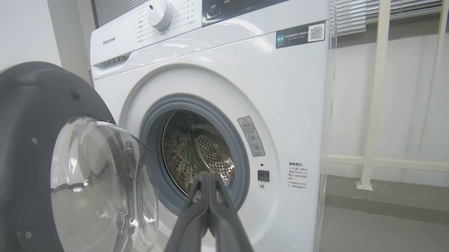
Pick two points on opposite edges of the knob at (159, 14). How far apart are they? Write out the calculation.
Real span: about 5.0 cm
Opposite edges: (148, 14), (173, 16)
Span in the image = sqrt((173 - 148)^2 + (16 - 14)^2) = 25 px
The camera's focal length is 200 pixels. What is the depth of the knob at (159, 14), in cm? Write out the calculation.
Depth = focal length * real span / span in the image = 200 * 5.0 / 25 = 40.0 cm
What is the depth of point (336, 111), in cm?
93.8
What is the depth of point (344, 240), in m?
0.737
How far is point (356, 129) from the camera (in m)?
0.921
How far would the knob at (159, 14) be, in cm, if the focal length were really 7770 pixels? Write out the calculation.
Depth = focal length * real span / span in the image = 7770 * 5.0 / 25 = 1554.0 cm
